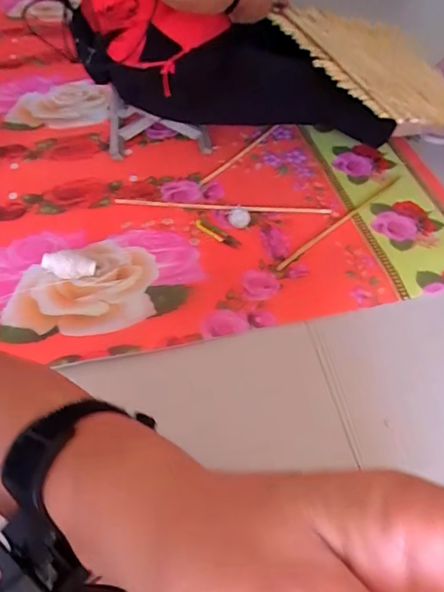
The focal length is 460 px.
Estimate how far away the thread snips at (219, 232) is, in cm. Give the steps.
Endpoints: (195, 220), (238, 246)
True size ≈ 11.7 cm
Size in the image = √((238 − 195)² + (246 − 220)²) = 50 px
Depth = focal length × true size ÷ size in the image = 460 × 11.7 ÷ 50 = 107.6 cm
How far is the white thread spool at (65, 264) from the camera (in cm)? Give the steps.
Endpoints: (40, 264), (96, 264)
True size ≈ 11.7 cm
Size in the image = 96 − 40 = 56 px
Depth = focal length × true size ÷ size in the image = 460 × 11.7 ÷ 56 = 96.1 cm
